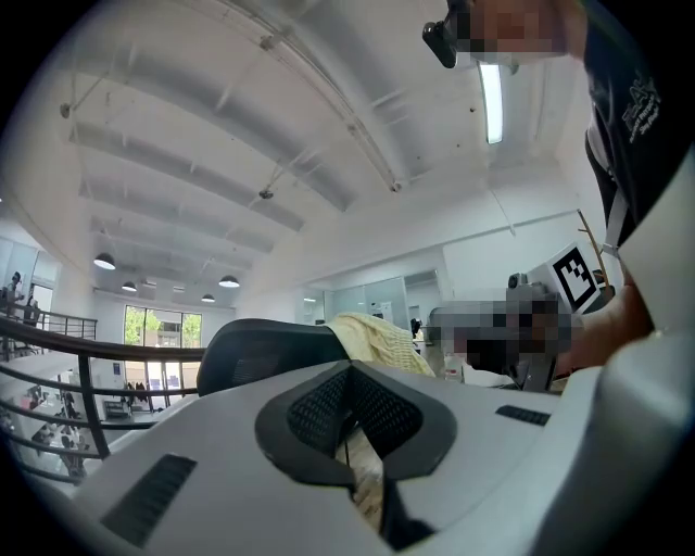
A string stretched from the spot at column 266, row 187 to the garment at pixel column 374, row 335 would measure 2.60 metres.
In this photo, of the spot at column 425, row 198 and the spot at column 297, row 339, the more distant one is the spot at column 425, row 198.
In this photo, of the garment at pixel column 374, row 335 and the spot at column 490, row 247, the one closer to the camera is the garment at pixel column 374, row 335.
